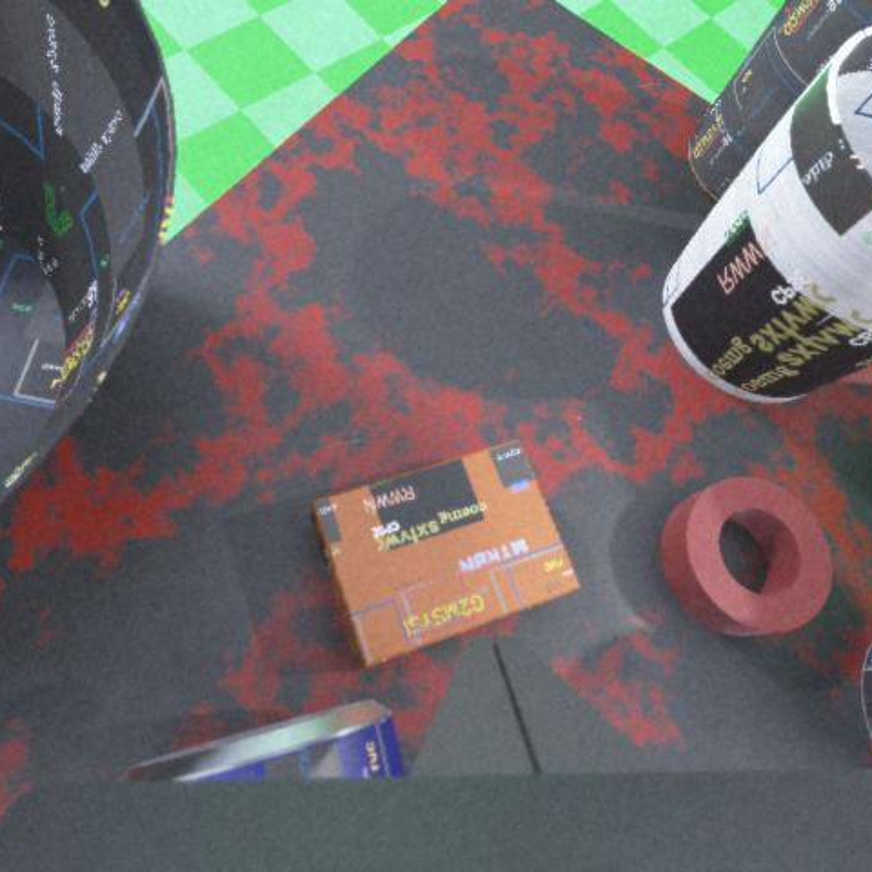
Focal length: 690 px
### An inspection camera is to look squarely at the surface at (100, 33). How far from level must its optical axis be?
Approx. 25 deg.

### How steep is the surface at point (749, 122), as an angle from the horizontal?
Approx. 90 deg.

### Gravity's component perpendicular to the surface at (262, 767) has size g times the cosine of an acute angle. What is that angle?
Approx. 4 deg.

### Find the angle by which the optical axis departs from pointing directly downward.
Approx. 24 deg.

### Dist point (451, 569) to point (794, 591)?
Approx. 5.0 in.

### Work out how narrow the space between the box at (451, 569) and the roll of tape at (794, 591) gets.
Approx. 1.8 in.

